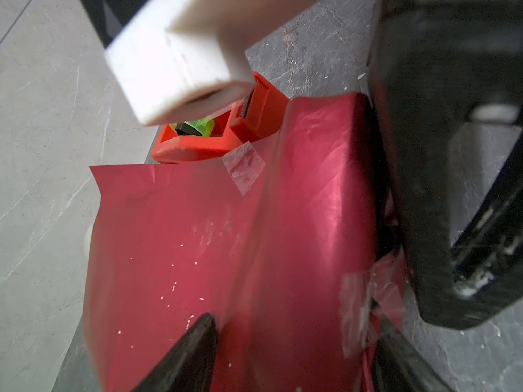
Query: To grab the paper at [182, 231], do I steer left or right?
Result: Left.
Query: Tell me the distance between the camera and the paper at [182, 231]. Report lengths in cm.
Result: 13.6 cm.
